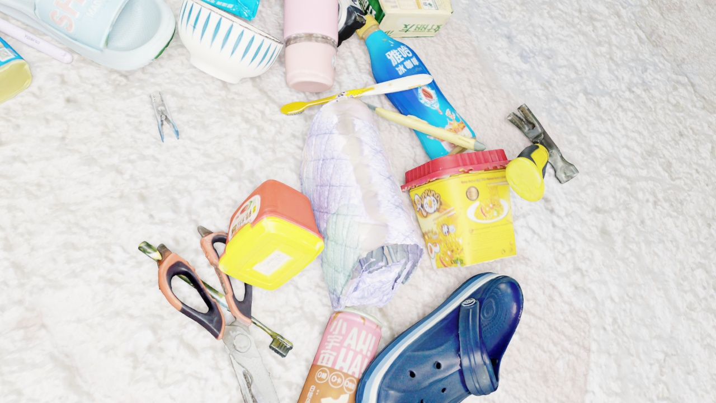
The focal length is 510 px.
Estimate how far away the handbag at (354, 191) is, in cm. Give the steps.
Edges: (333, 100), (384, 304)
True span across the line of sight ~ 21.4 cm
Span in pixels = sqrt((384 - 333)**2 + (304 - 100)**2) = 210 px
Distance from the camera = focal length * true span / span in pixels = 510 * 21.4 / 210 = 52.0 cm
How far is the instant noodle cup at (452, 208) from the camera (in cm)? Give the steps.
Edges: (458, 153), (458, 266)
True span across the line of sight ~ 13.4 cm
Span in pixels = 266 - 153 = 113 px
Distance from the camera = focal length * true span / span in pixels = 510 * 13.4 / 113 = 60.5 cm
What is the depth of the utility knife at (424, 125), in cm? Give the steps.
Edges: (367, 106), (484, 149)
True span across the line of sight ~ 15.2 cm
Span in pixels = sqrt((484 - 367)**2 + (149 - 106)**2) = 125 px
Distance from the camera = focal length * true span / span in pixels = 510 * 15.2 / 125 = 62.0 cm
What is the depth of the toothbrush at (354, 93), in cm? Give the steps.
Edges: (281, 112), (432, 77)
True span across the line of sight ~ 18.9 cm
Span in pixels = sqrt((432 - 281)**2 + (112 - 77)**2) = 155 px
Distance from the camera = focal length * true span / span in pixels = 510 * 18.9 / 155 = 62.2 cm
